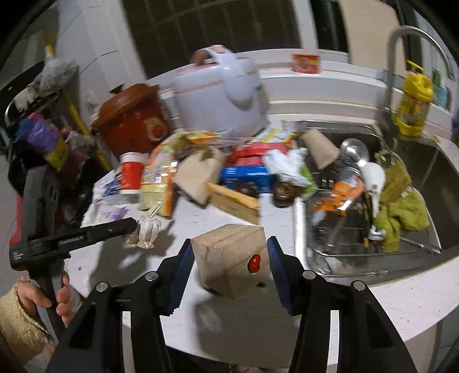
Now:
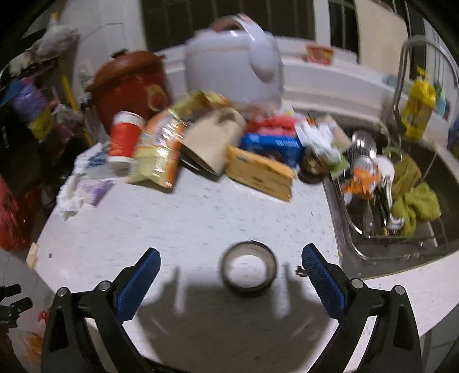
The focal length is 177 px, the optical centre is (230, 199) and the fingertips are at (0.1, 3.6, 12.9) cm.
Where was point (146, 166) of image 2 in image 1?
[149, 199]
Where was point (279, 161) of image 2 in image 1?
[248, 192]
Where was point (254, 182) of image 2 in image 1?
[230, 210]
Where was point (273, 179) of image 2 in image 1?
[243, 208]
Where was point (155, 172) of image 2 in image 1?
[156, 204]
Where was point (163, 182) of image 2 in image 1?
[162, 211]
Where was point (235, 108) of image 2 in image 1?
[219, 139]
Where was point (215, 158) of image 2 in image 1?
[199, 193]
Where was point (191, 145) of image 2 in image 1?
[180, 183]
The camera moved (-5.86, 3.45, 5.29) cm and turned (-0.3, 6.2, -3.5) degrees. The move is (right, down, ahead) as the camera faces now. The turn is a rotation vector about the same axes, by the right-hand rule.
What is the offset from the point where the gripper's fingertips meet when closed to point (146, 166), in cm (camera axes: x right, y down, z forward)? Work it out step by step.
Match in image 1: (149, 199)
Lens distortion: too large to triangulate
Depth by eye ≈ 21.5 cm
Right of the camera ≈ -11.3 cm
Down from the camera ≈ -4.4 cm
From the fingertips = (right, down, depth) - fingertips = (-11.3, -4.4, 21.5) - (0.1, 3.6, 12.9) = (-11.4, -8.0, 8.6) cm
Would the fingertips close on that exact spot? no
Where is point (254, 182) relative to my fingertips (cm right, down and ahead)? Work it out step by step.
Match in image 1: (230, 210)
Lens distortion: small
Corrected for the turn = (230, 210) rotated by (0.3, -6.2, 3.5) degrees = (210, 209)
Parallax in x = 210 - 254 = -44 px
Pixels from centre = 210 - 230 = -20 px
Depth = (focal length · move right - pixels from centre · move ahead) / parallax = (177 · (-5.86) - (-20) · 5.29) / (-44) = (-1037.22 - (-105.8)) / (-44) = -931.42 / (-44) = 21.2 cm
Right of the camera = (x - centre x) · depth / focal length = (254 - 230) · 21.2 / 177 = 2.9 cm
Down from the camera = (y - centre y) · depth / focal length = (182 - 199) · 21.2 / 177 = -2.0 cm
From the fingertips = (right, down, depth) - fingertips = (2.9, -2.0, 21.2) - (0.1, 3.6, 12.9) = (2.8, -5.6, 8.3) cm
Would the fingertips close on that exact spot? no
